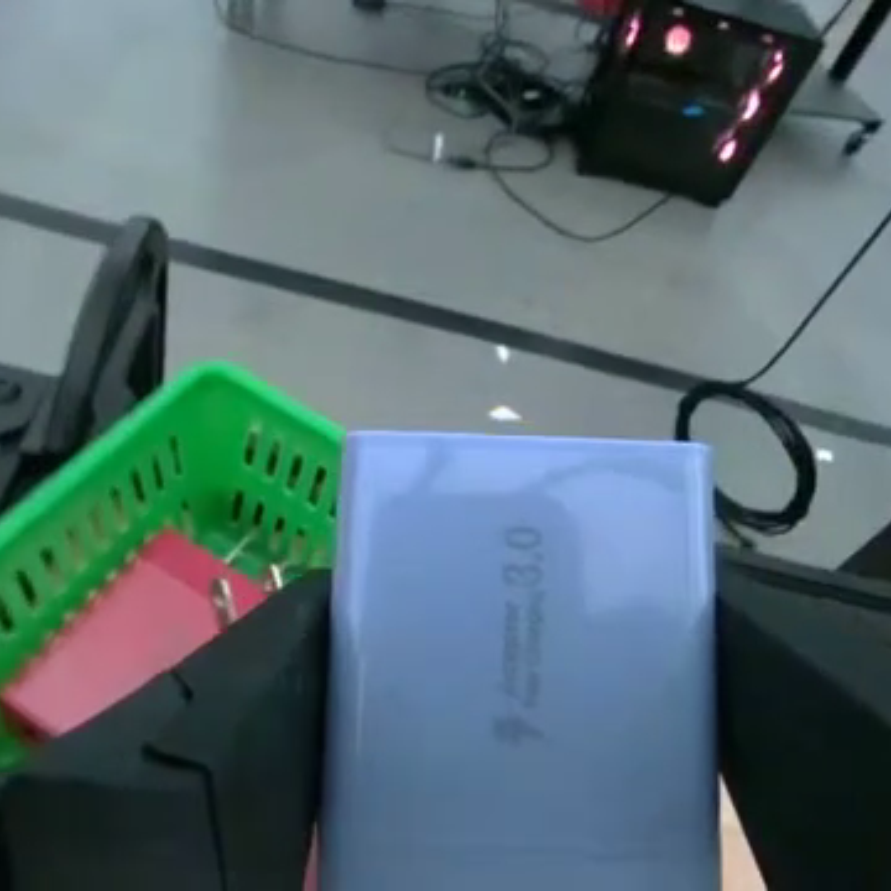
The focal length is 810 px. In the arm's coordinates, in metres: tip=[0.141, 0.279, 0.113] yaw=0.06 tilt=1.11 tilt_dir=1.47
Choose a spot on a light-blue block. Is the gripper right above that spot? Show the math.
Light-blue block: pixel (523, 622)
Where the gripper would land: (506, 594)
Gap right in the image: about -0.004 m
Gap up in the image: about -0.013 m
Image right, in the arm's axes = (cos(yaw), sin(yaw)) = (cos(0.06), sin(0.06)) = (0.998, 0.060)
Image up, in the arm's axes = (-sin(yaw), cos(yaw)) = (-0.060, 0.998)
Move = gap right * image right + gap up * image up = -0.004 * (0.998, 0.060) + (-0.013) * (-0.060, 0.998) = (-0.003, -0.013) m
Goal = tip + move = (0.141, 0.279) + (-0.003, -0.013) = (0.138, 0.266) m
Length of the move = sqrt((-0.003)^2 + (-0.013)^2) = 0.013 m
Lined up (within 0.02 m)? 0.013 < 0.02, so yes
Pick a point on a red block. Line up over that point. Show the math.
Red block: pixel (117, 642)
Where the gripper would land: (506, 594)
Gap right in the image: about -0.057 m
Gap up in the image: about 0.030 m (measured in the arm's xy plane; from this camera angle, the point appears below the landing spot)
Image right, in the arm's axes = (cos(yaw), sin(yaw)) = (cos(0.06), sin(0.06)) = (0.998, 0.060)
Image up, in the arm's axes = (-sin(yaw), cos(yaw)) = (-0.060, 0.998)
Move = gap right * image right + gap up * image up = -0.057 * (0.998, 0.060) + 0.030 * (-0.060, 0.998) = (-0.059, 0.027) m
Goal = tip + move = (0.141, 0.279) + (-0.059, 0.027) = (0.082, 0.306) m
Length of the move = sqrt((-0.059)^2 + 0.027^2) = 0.065 m
Lined up to begin with (within 0.02 m)? 0.065 >= 0.02, so no
